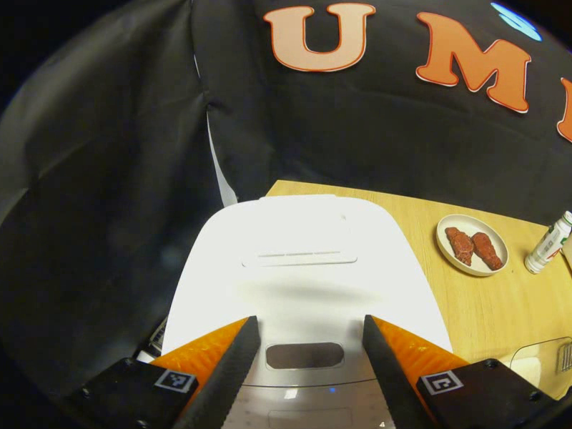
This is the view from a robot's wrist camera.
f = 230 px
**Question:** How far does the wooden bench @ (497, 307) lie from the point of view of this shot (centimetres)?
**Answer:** 25.7cm

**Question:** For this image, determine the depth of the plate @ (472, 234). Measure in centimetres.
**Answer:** 41.9cm

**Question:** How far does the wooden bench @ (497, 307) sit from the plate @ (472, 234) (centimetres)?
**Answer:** 22.5cm

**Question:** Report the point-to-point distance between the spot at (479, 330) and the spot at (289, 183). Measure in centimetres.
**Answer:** 65.5cm

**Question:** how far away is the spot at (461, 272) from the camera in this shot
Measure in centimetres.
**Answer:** 34.9cm

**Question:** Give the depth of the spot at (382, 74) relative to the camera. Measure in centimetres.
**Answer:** 43.2cm

